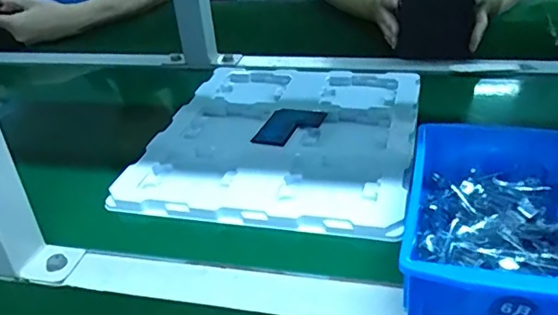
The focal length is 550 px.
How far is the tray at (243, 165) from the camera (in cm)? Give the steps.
Opposite edges: (108, 189), (404, 218)
Physical size: about 33.4 cm
Size in pixels = sqrt((404 - 108)^2 + (218 - 189)^2) = 297 px
Distance = focal length * physical size / size in pixels = 550 * 33.4 / 297 = 61.9 cm
